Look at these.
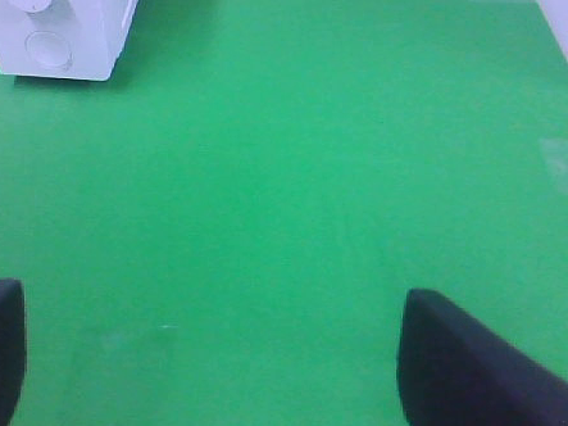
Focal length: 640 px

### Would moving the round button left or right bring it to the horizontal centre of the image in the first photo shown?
Right

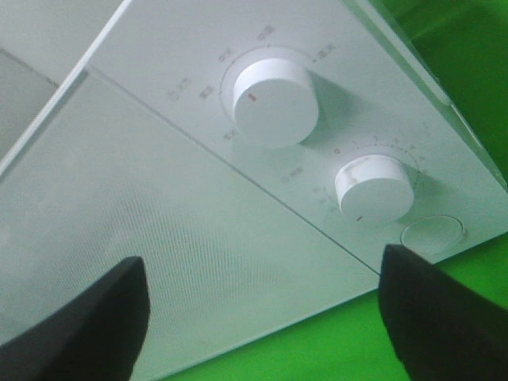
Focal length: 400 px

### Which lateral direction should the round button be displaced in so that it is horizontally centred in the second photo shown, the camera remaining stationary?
Left

